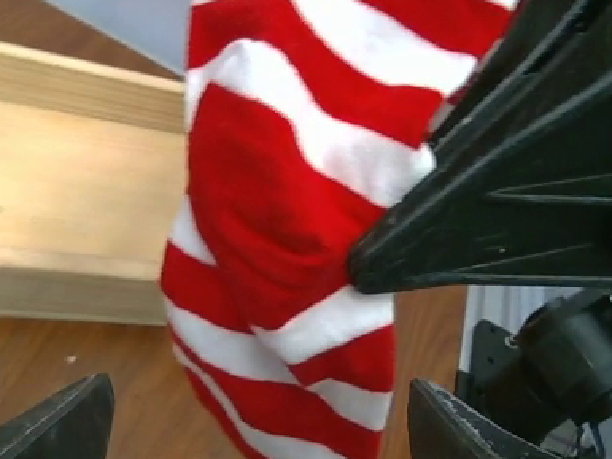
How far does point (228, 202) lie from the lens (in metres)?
0.149

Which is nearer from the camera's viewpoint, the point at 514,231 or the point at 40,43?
the point at 514,231

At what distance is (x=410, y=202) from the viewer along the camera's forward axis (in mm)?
148

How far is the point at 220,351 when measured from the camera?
0.175 metres

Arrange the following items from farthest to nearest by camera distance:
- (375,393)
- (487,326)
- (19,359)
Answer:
(487,326) > (19,359) > (375,393)

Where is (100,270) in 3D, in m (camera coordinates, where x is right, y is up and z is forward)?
(-0.134, -0.027, 0.400)

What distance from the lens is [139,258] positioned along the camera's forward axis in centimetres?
48.0

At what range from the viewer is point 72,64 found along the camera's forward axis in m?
0.536

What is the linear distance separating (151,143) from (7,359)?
255mm

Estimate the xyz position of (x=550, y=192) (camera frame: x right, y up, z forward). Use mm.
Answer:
(60, 9, 154)

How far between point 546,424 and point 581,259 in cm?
35.1

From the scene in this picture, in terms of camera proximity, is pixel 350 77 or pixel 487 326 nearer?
pixel 350 77

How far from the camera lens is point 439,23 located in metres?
0.150

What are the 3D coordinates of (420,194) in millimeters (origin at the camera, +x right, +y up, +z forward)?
(27, 8, 148)

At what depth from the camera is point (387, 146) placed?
149 mm

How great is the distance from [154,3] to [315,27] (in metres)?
0.620

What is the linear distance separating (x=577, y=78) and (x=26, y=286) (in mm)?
353

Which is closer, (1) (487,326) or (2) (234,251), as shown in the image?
(2) (234,251)

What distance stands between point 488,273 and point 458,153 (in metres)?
0.033

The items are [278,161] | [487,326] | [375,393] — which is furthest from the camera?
[487,326]

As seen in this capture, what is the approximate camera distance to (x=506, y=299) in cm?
64.5

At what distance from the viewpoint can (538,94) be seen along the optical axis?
146 millimetres

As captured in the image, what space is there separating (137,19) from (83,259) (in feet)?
1.380
